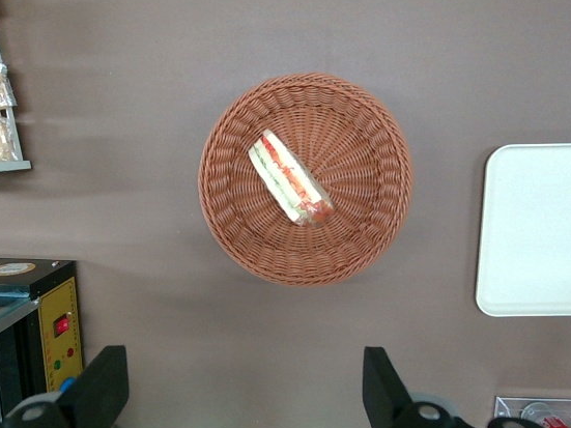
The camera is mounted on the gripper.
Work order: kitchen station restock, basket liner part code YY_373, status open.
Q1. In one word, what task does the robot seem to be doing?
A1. Picking

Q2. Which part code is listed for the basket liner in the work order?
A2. YY_373

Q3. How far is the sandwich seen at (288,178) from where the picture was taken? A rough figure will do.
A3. 0.51 meters

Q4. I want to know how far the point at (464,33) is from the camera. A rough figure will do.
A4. 0.57 meters

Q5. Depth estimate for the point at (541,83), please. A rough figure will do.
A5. 0.58 meters

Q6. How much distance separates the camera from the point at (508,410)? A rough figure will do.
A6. 0.66 meters

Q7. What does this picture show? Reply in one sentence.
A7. A camera looks down on a grey surface where a wrapped sandwich lies in a round brown wicker basket, with a pale tray to the right, a black and yellow machine at lower left, and dark gripper fingers at the bottom edge.

